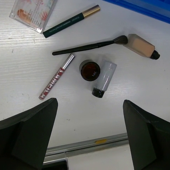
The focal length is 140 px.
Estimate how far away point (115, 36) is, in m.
0.33
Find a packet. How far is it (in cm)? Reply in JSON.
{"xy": [32, 13], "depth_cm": 26.6}
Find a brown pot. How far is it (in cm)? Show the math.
Pixel: (89, 70)
Edge pixels: (81, 62), (97, 78)
Apparent span = sqrt((97 - 81)**2 + (78 - 62)**2) = 23 px
Actual span ~ 5.1 cm
Distance = focal length * actual span / apparent span = 140 * 5.1 / 23 = 31.0 cm
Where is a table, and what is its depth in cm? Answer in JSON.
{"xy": [13, 67], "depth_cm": 30.1}
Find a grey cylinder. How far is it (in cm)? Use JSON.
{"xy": [104, 78], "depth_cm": 33.0}
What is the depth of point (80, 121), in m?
0.39
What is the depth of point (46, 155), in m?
0.41
